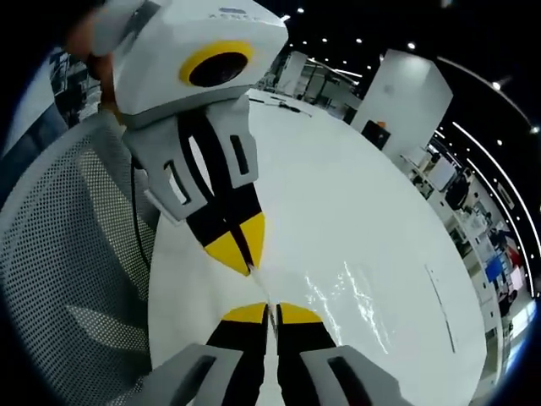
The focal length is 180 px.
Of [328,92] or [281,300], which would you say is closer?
[281,300]

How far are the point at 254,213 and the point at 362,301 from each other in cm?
22.1

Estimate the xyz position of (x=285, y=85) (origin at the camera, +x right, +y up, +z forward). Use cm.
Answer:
(37.7, 349.5, 387.8)

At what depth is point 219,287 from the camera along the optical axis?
184mm

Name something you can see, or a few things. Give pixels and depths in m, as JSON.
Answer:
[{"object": "bag", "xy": [355, 292], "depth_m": 0.234}]

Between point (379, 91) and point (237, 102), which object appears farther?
point (379, 91)

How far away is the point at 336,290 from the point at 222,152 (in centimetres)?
22.6

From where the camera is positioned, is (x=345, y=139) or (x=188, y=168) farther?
(x=345, y=139)

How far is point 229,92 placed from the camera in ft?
0.27

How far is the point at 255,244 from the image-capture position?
0.14 metres

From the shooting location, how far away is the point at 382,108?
1.67m

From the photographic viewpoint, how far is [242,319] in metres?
0.08

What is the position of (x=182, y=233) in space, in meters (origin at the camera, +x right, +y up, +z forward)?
(-0.116, -0.023, 0.213)

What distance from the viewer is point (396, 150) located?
177.2 centimetres

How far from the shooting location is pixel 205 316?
0.513 feet

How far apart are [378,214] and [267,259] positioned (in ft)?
1.18

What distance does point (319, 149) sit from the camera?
59.7 cm

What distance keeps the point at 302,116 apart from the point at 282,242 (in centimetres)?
94.6
